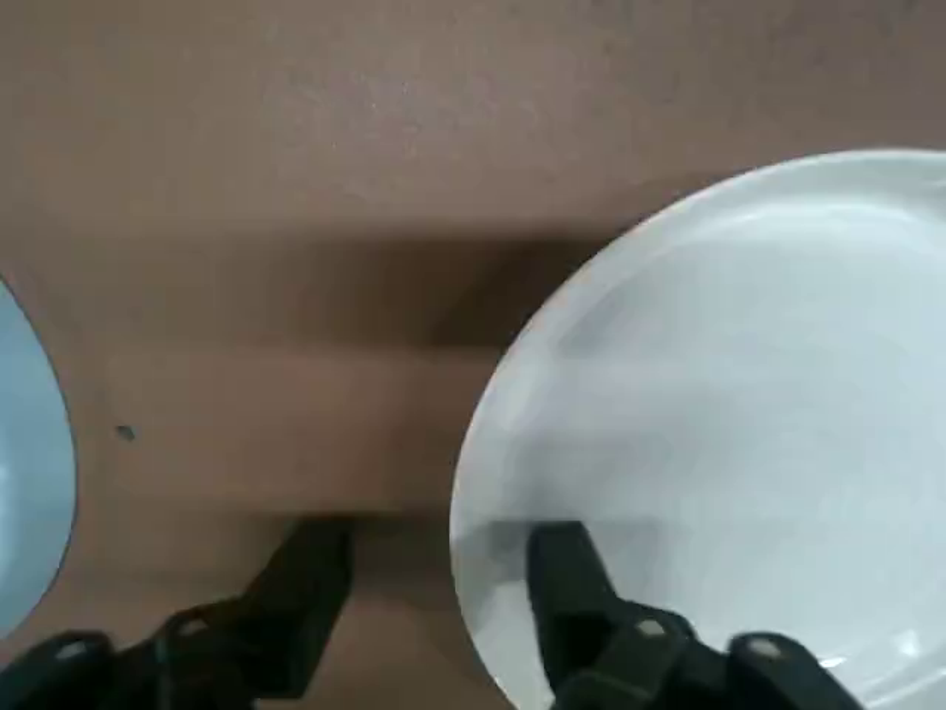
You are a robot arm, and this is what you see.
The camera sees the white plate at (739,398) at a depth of 15 cm.
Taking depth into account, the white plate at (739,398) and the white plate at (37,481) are 19 cm apart.
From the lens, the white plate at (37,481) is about 15 cm away.
